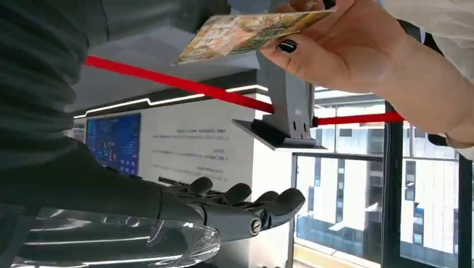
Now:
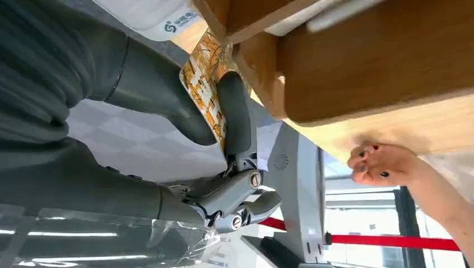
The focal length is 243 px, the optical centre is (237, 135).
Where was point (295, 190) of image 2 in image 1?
[283, 74]
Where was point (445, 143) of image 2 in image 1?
out of view
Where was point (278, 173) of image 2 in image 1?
[266, 60]
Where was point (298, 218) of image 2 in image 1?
[285, 101]
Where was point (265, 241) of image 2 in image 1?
[255, 123]
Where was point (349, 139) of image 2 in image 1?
out of view
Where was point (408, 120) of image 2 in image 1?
out of view
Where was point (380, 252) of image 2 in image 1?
[365, 139]
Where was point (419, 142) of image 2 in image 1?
out of view
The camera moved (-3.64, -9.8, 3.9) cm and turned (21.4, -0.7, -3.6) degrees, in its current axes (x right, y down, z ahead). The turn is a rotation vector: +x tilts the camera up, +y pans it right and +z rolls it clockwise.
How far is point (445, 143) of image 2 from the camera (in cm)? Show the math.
In image 1: out of view, so can't triangulate
Depth by eye ≈ 39.2 cm
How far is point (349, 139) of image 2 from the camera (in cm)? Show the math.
In image 1: out of view, so can't triangulate
Depth by eye ≈ 41.8 cm
